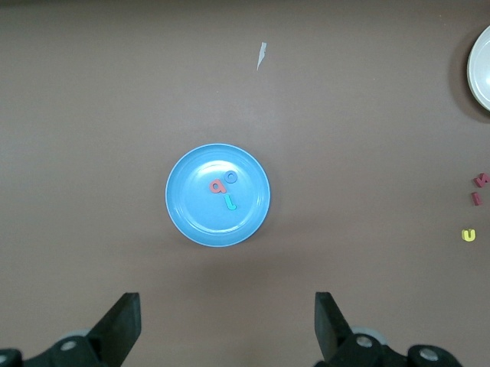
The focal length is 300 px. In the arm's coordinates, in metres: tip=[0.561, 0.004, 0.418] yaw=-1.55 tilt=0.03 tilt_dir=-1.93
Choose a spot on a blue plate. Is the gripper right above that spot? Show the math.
Blue plate: at (195, 207)
Where the gripper would land: (235, 197)
Error right in the picture ≈ -0.078 m
Error up in the picture ≈ -0.018 m
Picture right, in the arm's axes = (cos(yaw), sin(yaw)) = (cos(-1.55), sin(-1.55)) = (0.021, -1.000)
Picture up, in the arm's axes = (-sin(yaw), cos(yaw)) = (1.000, 0.021)
Move = error right · picture right + error up · picture up = -0.078 · (0.021, -1.000) + (-0.018) · (1.000, 0.021) = (-0.020, 0.078) m
Goal = tip + move = (0.561, 0.004) + (-0.020, 0.078) = (0.541, 0.082) m
Length of the move = √((-0.020)² + 0.078²) = 0.081 m
Lined up (within 0.02 m)? 0.081 ≥ 0.02, so no
